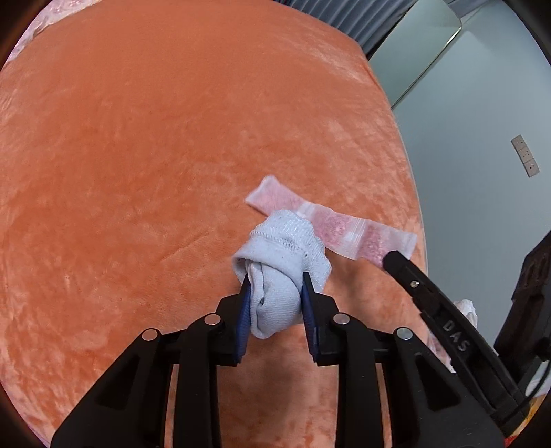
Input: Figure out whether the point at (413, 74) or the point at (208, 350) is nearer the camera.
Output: It looks like the point at (208, 350) is nearer.
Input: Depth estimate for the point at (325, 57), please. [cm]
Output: About 46.2 cm.
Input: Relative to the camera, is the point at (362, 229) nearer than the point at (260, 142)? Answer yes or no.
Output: yes
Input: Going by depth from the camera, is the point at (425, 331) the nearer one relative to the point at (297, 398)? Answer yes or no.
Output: no
